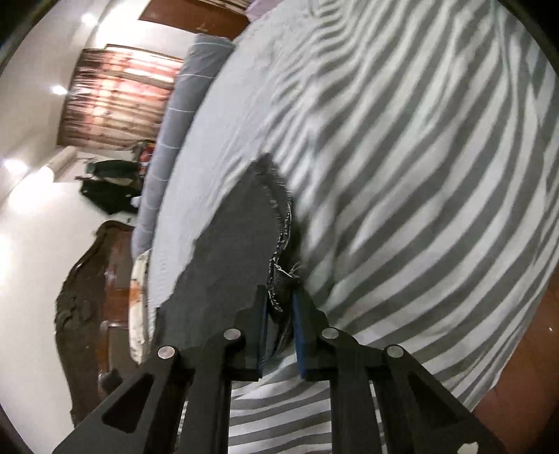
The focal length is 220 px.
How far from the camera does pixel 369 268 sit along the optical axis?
0.098m

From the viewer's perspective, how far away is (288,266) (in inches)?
5.27

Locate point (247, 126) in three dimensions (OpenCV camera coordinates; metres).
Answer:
(-0.038, -0.134, 0.238)

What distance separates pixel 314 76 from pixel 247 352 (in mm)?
203

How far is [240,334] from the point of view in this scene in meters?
0.077

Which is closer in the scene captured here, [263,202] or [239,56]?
[263,202]

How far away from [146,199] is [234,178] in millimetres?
1146

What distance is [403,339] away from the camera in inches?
3.02

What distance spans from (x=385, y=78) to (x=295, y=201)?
0.342 ft

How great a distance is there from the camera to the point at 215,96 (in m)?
0.572

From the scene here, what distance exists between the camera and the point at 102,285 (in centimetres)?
129.4

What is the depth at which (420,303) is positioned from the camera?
7.5 cm

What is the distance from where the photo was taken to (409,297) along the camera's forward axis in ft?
0.260

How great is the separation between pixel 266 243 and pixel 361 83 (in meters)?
0.133

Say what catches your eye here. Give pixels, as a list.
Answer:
- pants (237, 251)

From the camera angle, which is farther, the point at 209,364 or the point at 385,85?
the point at 385,85

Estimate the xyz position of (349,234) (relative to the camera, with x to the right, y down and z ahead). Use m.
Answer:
(0.037, -0.001, 0.110)

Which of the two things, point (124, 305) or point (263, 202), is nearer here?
point (263, 202)
